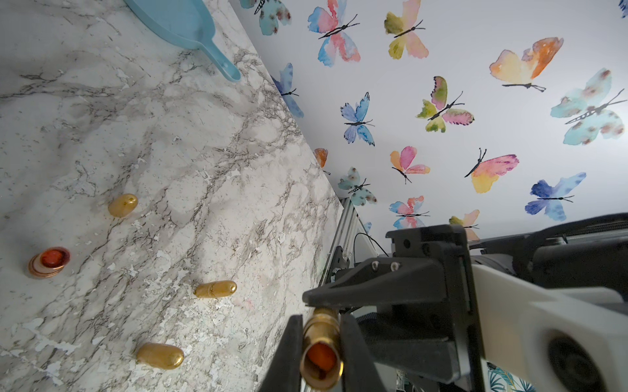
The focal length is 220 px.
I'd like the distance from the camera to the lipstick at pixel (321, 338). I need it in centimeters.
8.0
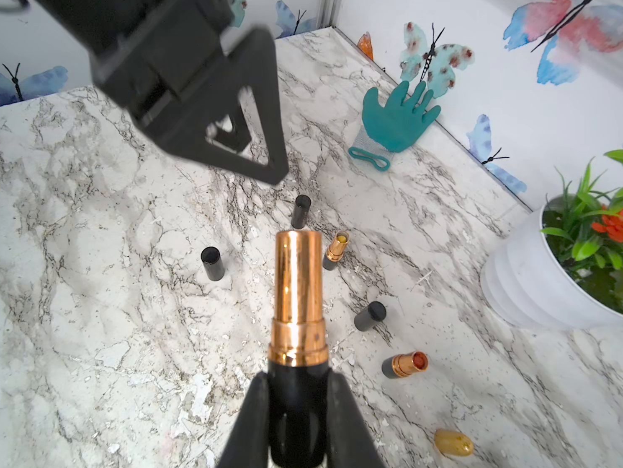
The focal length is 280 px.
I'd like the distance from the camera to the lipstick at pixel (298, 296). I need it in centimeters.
8.4
